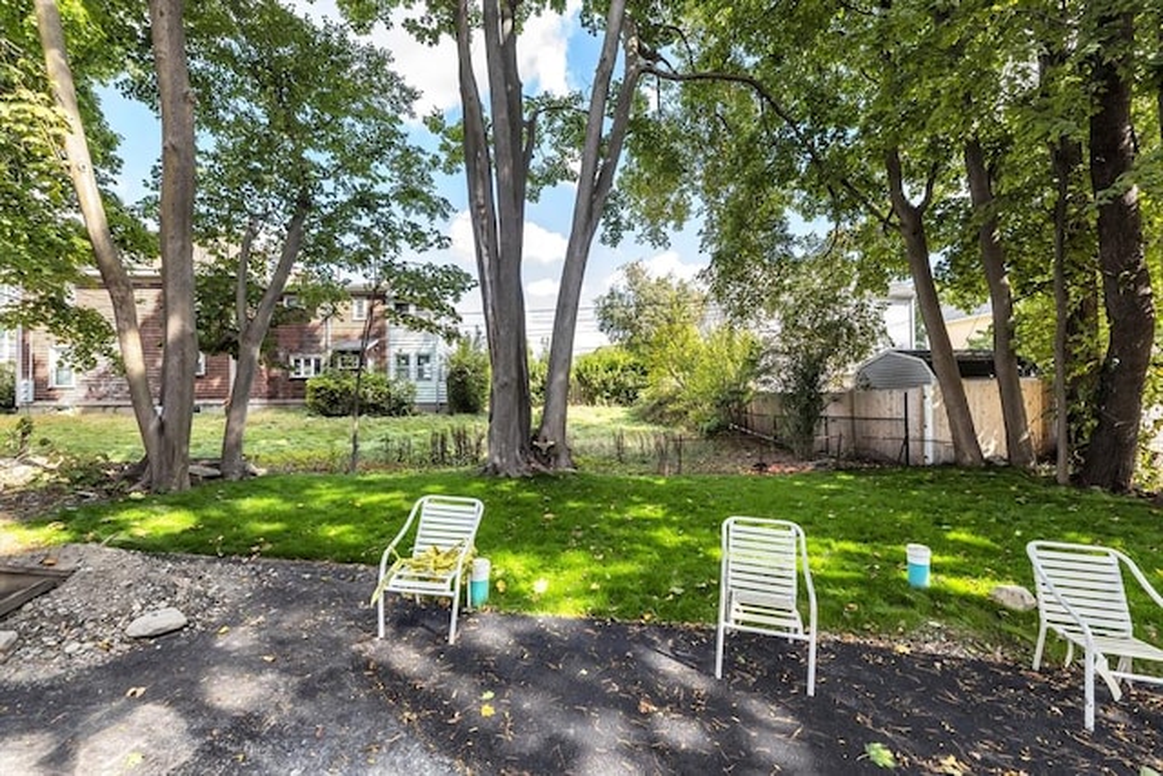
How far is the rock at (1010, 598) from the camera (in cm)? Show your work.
Edge pixels: (989, 592), (1036, 603)
True size ~ 38.8 cm
Apparent size = sqrt((1036 - 989)**2 + (603 - 592)**2) = 48 px
Focal length ~ 520 px
Distance from the camera = focal length * true size / apparent size = 520 * 38.8 / 48 = 420.3 cm
